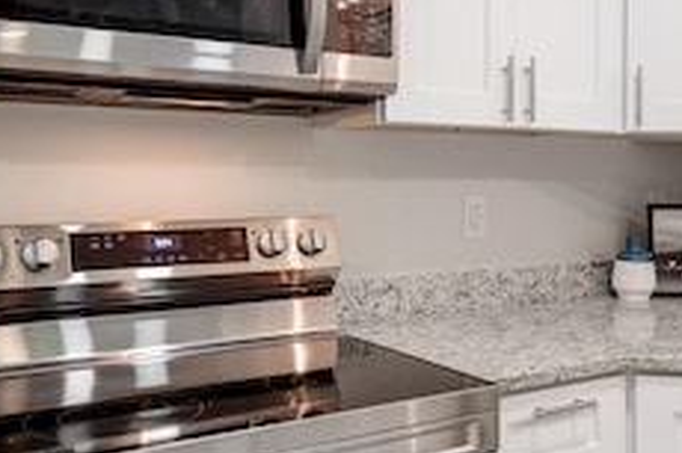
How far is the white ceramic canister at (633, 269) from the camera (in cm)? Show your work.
Endpoints: (634, 234), (634, 304)
True size ≈ 18.9 cm
Size in the image = 304 − 234 = 70 px
Focal length ≈ 930 px
Distance from the camera = focal length × true size / size in the image = 930 × 18.9 / 70 = 251.1 cm
